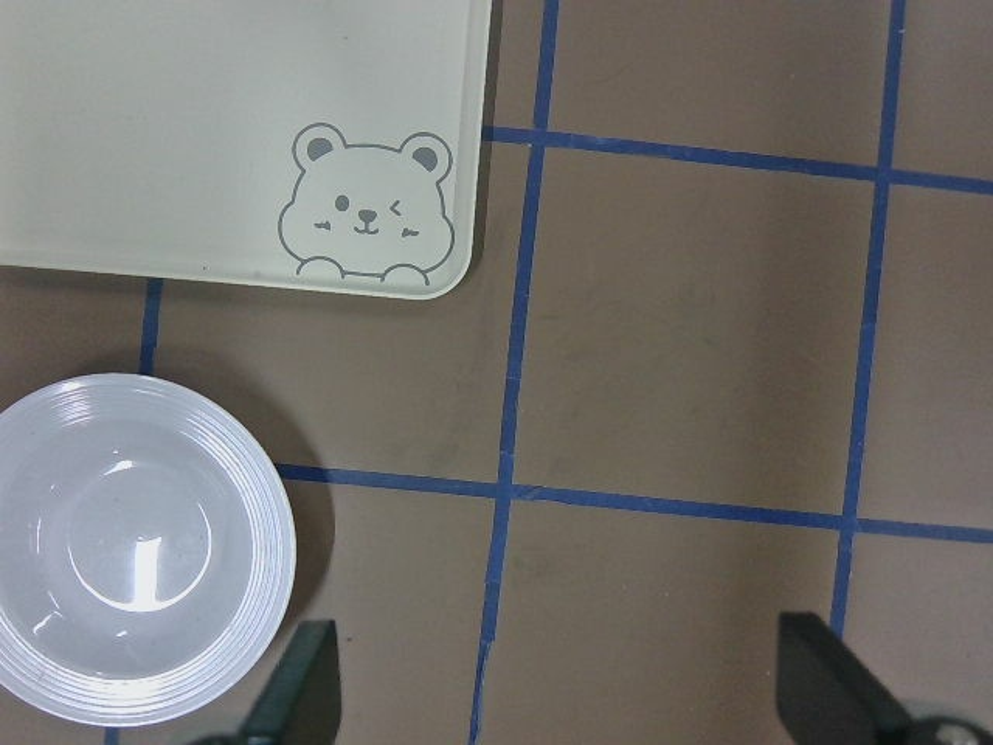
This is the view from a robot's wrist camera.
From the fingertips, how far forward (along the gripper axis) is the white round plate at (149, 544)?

31.3 cm forward.

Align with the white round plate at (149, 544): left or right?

Easy: left.

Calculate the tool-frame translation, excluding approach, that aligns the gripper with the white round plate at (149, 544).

Move the gripper 24.7 cm left and 9.2 cm down.

